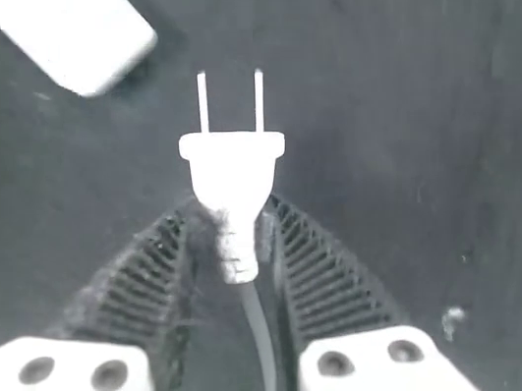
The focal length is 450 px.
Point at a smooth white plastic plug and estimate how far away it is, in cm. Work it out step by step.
Position in the image: (232, 164)
Endpoints: (193, 188), (276, 159)
Size in pixels = sqrt((276 - 193)^2 + (188 - 159)^2) = 88 px
True size ≈ 2.2 cm
Depth = focal length * true size / size in pixels = 450 * 2.2 / 88 = 11.3 cm
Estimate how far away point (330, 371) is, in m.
0.07
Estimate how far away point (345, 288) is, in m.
0.09
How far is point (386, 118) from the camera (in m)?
0.16
